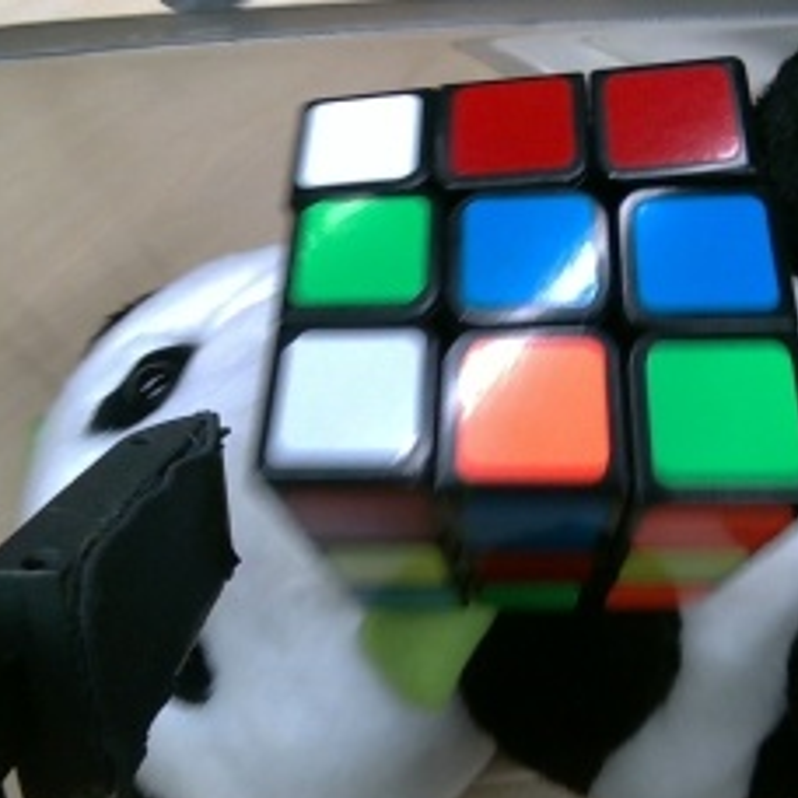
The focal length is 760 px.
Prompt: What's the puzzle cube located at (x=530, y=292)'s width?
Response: approximately 19 mm

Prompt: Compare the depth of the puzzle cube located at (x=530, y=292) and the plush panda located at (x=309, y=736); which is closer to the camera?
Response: the puzzle cube

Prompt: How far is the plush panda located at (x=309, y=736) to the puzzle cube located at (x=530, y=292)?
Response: approximately 93 mm

